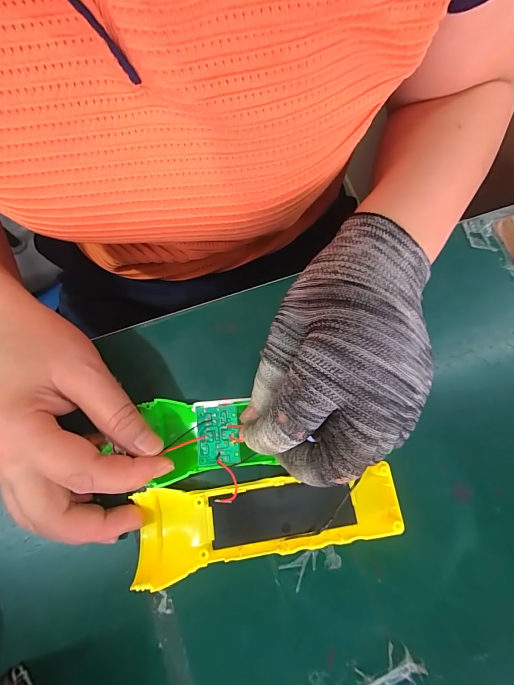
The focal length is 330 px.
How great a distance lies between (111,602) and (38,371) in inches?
6.07

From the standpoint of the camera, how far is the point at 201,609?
20.4 centimetres

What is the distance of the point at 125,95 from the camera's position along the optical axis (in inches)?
6.48

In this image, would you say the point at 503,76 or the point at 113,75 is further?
the point at 503,76

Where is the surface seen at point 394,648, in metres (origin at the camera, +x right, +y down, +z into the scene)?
(0.082, 0.182, 0.196)

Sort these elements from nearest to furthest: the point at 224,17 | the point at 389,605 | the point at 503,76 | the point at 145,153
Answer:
the point at 224,17 → the point at 145,153 → the point at 389,605 → the point at 503,76

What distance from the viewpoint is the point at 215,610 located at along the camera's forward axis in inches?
8.05

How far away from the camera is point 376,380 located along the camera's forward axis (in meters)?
0.143

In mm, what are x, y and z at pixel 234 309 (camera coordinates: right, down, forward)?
(-18, -27, 261)

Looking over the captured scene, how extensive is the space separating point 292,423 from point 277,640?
0.149 metres

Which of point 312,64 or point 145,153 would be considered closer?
point 312,64

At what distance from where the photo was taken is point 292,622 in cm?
20.0

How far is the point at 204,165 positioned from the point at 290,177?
0.051 m

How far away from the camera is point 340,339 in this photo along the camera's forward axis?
0.145m

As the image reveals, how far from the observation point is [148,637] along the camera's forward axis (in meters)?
0.200

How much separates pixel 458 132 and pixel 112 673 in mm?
414

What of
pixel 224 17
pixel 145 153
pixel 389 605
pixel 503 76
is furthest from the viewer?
pixel 503 76

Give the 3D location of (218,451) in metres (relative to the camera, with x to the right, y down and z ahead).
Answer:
(-0.024, 0.068, 0.205)

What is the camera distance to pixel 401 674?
191 millimetres

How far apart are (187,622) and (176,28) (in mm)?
310

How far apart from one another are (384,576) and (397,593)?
1.1cm

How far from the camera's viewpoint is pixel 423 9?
14.9 cm

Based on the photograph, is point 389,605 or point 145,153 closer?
point 145,153
